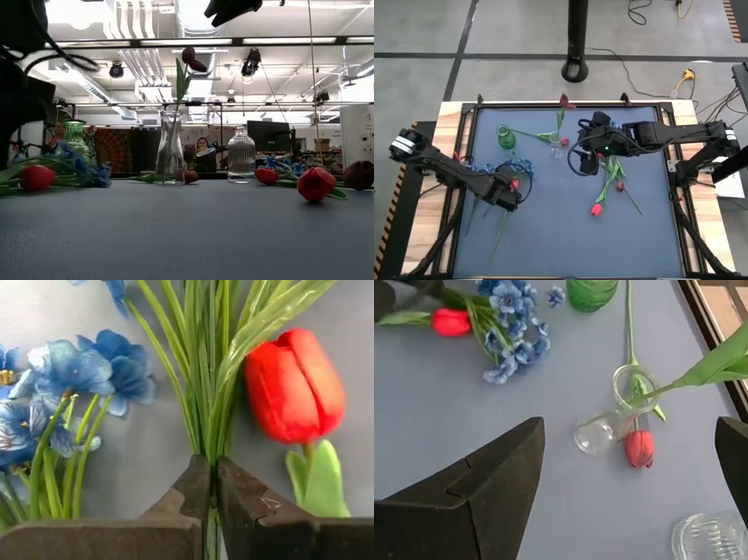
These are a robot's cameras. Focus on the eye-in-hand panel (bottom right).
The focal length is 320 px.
What does the small red bud at (637, 445) measure across? Measure in cm.
3.7 cm
How far off is the small red bud at (637, 445) from whoever took this picture? Measure in cm.
39.1 cm
